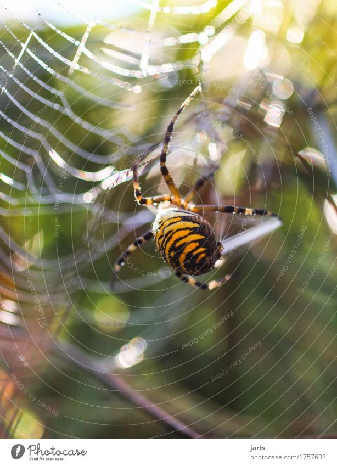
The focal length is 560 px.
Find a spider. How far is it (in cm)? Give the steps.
Position in the image: (183, 224)
Edges: (173, 117), (196, 286)
Span in the image = sqrt((196 - 173)^2 + (286 - 117)^2) = 171 px
Physical span: about 3.1 cm
Distance from the camera = focal length * physical span / span in the image = 560 * 3.1 / 171 = 10.2 cm
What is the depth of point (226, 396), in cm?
11.9
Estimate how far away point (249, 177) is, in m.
0.12
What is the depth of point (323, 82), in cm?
11.1
